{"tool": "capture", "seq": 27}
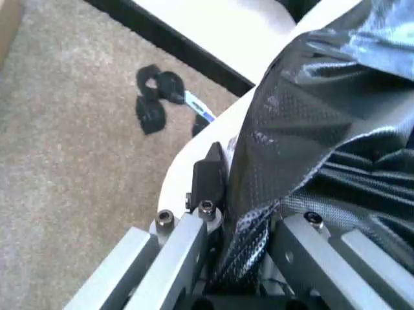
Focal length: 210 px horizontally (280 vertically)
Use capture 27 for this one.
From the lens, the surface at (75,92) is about 36 cm away.
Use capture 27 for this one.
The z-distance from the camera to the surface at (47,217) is 30 cm.
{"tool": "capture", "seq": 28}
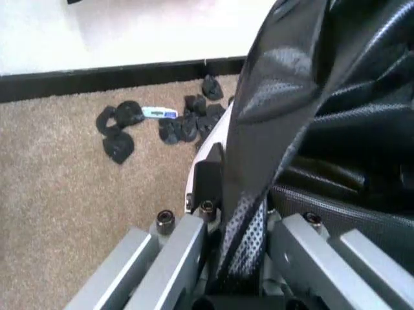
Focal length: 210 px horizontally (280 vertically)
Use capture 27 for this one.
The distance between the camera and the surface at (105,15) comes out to 42 cm.
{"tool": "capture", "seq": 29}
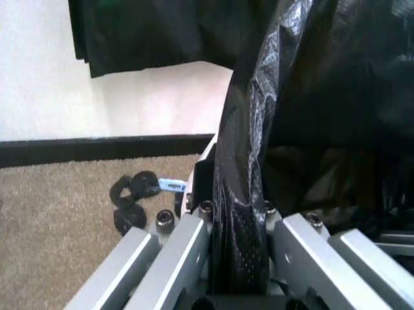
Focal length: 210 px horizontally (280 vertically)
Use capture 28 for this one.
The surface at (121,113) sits 52 cm from the camera.
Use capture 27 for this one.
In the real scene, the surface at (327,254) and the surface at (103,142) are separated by 37 cm, point to point.
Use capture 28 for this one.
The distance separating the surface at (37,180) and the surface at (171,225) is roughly 44 cm.
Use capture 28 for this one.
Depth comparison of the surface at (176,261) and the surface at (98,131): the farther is the surface at (98,131).
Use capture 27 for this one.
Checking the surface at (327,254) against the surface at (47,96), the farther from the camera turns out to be the surface at (47,96).
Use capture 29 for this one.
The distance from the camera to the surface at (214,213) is 10 cm.
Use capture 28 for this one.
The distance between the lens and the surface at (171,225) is 9 cm.
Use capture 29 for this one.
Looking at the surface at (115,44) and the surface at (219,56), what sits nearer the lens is the surface at (115,44).
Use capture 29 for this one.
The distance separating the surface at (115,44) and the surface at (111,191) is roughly 26 cm.
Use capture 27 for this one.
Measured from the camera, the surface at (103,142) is 37 cm away.
